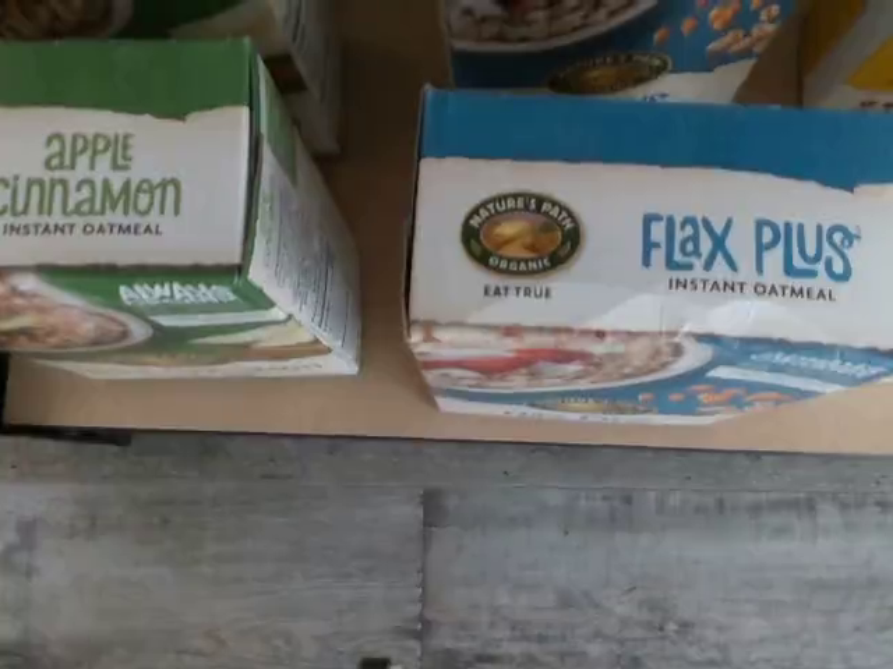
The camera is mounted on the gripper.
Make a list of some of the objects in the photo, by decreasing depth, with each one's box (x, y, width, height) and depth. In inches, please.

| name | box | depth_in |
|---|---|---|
| blue oatmeal box | [442, 0, 355, 102] | 12.9 |
| green oatmeal box | [0, 39, 360, 340] | 8.3 |
| blue oatmeal box | [409, 91, 484, 333] | 8.0 |

